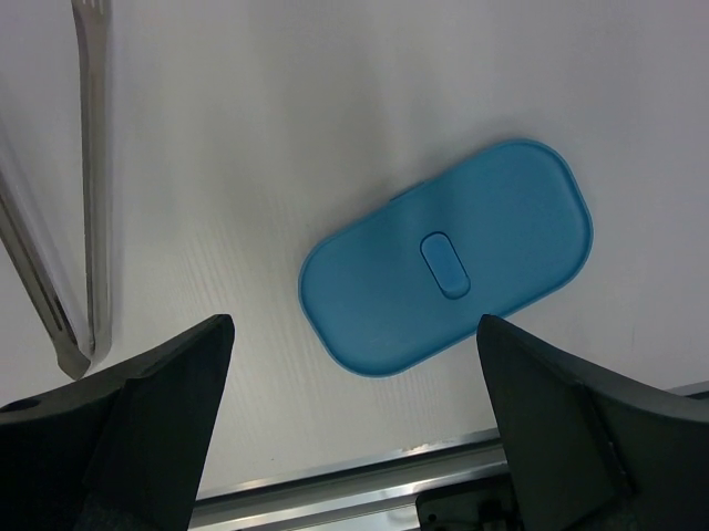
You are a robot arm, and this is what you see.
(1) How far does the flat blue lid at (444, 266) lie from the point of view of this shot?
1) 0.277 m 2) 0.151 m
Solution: 1
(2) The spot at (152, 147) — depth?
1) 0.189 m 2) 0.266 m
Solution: 2
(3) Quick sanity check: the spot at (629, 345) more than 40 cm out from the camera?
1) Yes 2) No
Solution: 2
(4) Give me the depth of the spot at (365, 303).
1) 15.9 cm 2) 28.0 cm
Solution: 2
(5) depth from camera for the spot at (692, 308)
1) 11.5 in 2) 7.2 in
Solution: 1
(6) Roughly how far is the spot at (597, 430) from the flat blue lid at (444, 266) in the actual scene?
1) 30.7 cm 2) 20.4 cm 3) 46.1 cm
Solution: 2
